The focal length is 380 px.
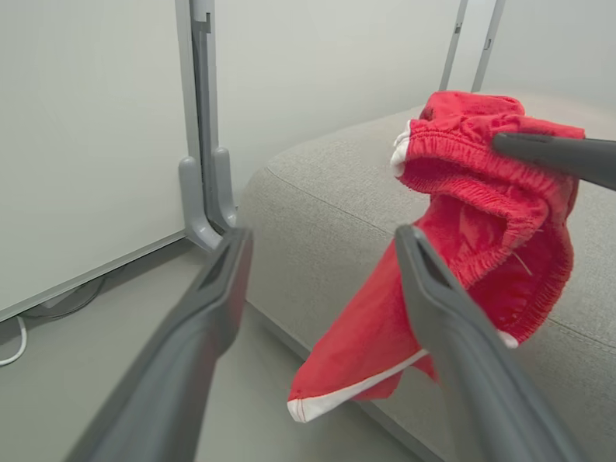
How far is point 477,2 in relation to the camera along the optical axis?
51.44 inches

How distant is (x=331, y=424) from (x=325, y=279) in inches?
10.23

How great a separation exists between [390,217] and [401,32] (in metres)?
0.94

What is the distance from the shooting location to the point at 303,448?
0.55 meters

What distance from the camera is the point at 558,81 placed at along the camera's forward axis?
1.21 m

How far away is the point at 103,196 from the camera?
67.5 centimetres

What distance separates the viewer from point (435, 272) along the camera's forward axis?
0.267ft

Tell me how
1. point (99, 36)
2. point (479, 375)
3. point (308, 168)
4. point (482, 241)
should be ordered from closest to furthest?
point (479, 375) → point (482, 241) → point (308, 168) → point (99, 36)

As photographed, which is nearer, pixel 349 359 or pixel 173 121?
pixel 349 359

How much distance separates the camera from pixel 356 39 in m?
0.98

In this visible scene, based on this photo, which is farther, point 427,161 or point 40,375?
point 40,375

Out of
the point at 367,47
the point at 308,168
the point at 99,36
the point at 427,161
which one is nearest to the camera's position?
the point at 427,161

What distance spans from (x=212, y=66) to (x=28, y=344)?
0.58m

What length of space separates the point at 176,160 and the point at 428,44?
3.227 feet

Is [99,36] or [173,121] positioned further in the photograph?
[173,121]

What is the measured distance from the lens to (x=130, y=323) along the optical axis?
2.387ft

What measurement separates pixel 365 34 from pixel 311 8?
22.9cm

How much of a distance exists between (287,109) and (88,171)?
0.46m

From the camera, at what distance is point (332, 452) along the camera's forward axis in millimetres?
549

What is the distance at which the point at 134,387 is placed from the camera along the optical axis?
0.07 metres

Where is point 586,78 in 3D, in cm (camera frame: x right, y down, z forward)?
(92.2, -50.3, 114.4)

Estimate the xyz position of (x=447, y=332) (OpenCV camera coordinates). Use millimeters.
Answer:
(25, 18, 68)

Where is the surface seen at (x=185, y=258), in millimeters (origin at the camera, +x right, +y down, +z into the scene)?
(-273, 62, 888)
